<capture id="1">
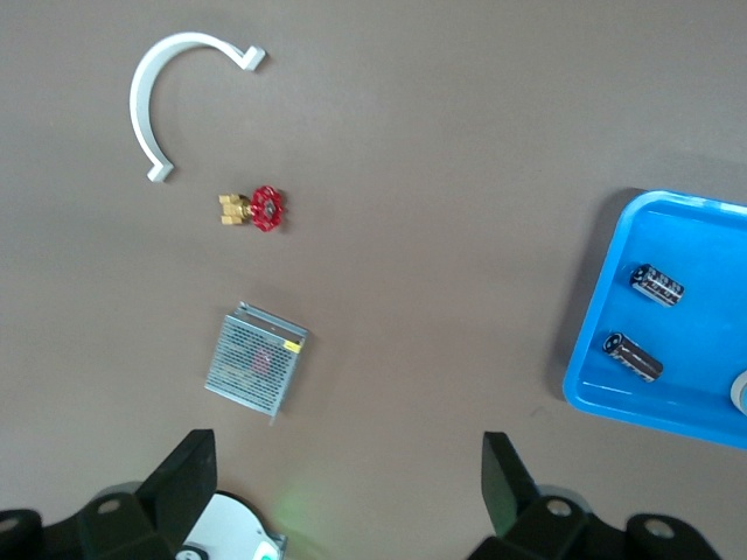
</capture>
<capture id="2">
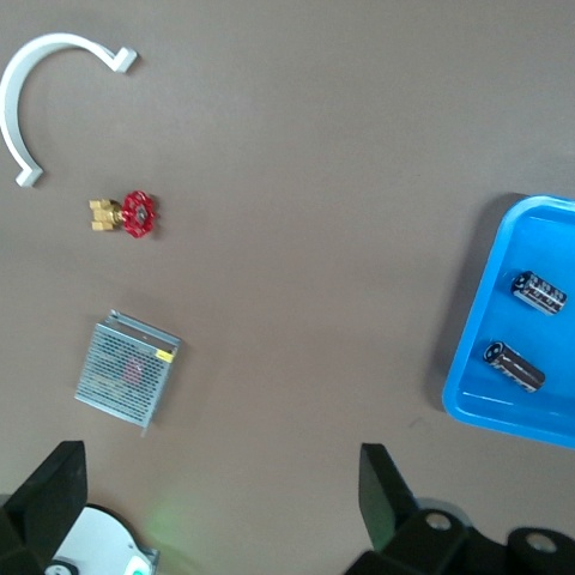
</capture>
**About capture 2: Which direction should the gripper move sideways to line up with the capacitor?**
Right.

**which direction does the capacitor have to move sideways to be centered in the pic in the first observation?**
Left.

